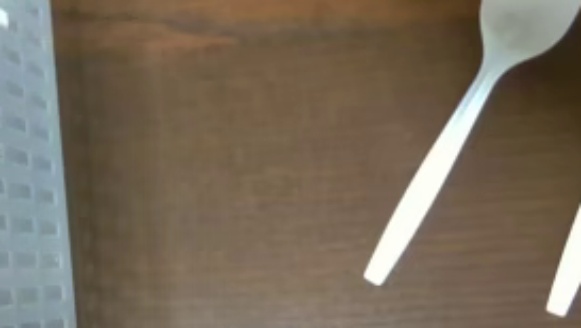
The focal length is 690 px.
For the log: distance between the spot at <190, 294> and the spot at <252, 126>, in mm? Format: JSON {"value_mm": 77}
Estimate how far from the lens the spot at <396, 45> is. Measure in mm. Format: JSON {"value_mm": 296}
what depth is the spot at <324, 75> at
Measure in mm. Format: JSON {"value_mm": 301}
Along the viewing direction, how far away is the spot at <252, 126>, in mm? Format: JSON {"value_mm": 304}
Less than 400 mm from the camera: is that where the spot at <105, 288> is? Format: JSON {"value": true}
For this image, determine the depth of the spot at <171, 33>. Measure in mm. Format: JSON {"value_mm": 318}
